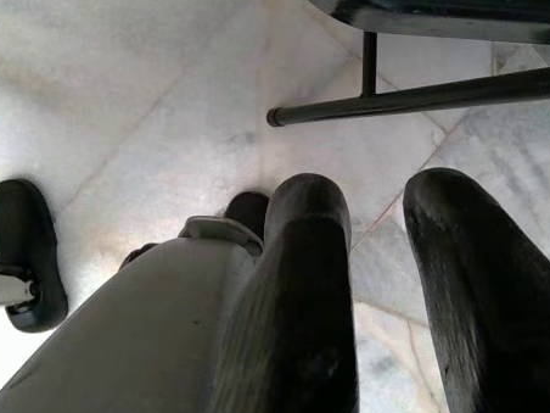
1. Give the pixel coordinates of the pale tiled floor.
x=71, y=52
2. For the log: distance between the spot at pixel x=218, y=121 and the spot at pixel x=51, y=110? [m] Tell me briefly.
approx 0.208 metres
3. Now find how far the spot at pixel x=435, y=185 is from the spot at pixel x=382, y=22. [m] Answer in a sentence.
That's roughly 0.154 metres.
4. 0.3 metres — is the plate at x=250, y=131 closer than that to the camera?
I can't tell, because I don't see any plate.
